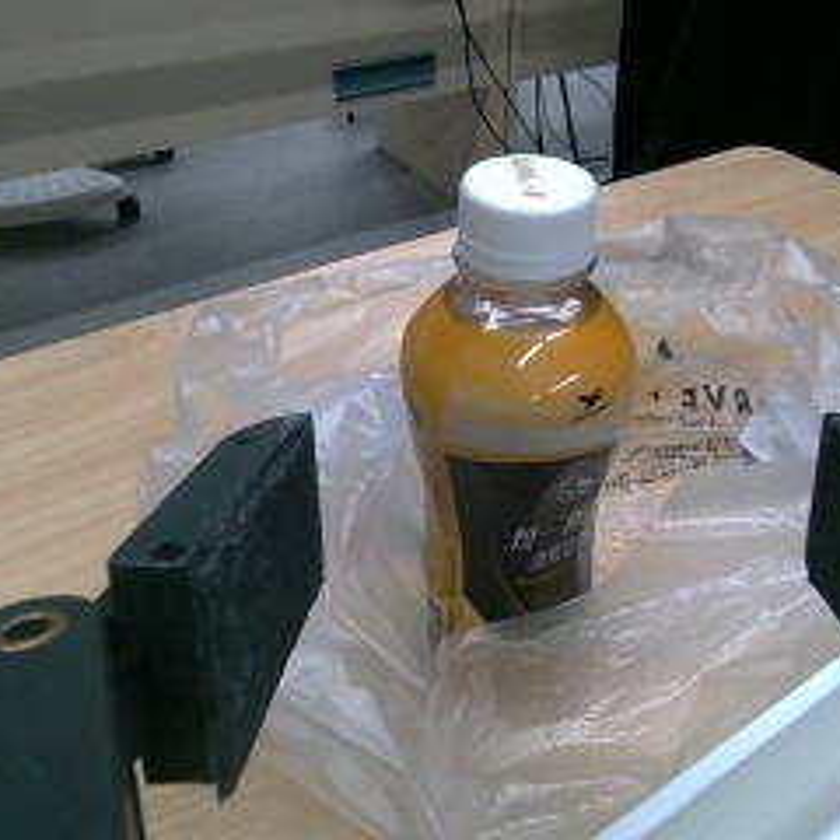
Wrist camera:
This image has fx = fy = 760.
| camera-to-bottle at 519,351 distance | 17 cm |
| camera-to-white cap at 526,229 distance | 15 cm |
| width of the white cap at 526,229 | 3 cm |
